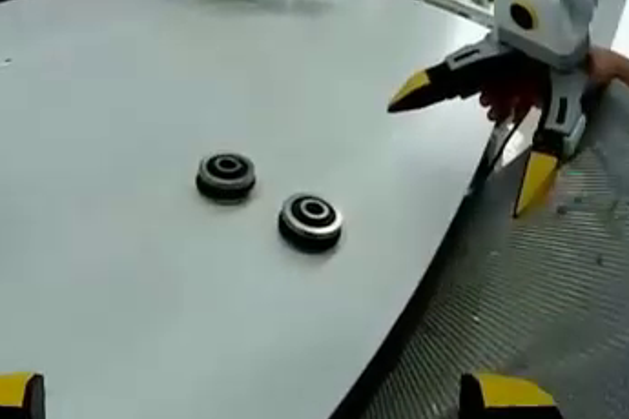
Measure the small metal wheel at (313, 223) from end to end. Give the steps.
Actual size: about 4.1 cm
Edges: (279, 218), (340, 228)
Size in the image = sqrt((340 - 279)^2 + (228 - 218)^2) = 62 px
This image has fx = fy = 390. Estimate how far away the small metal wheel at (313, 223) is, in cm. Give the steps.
Distance from the camera = focal length * actual size / size in the image = 390 * 4.1 / 62 = 25.8 cm
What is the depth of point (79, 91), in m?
0.395
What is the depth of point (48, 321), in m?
0.185
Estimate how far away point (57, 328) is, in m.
0.183
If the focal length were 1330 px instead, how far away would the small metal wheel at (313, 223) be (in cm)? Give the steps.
Distance from the camera = focal length * actual size / size in the image = 1330 * 4.1 / 62 = 88.0 cm
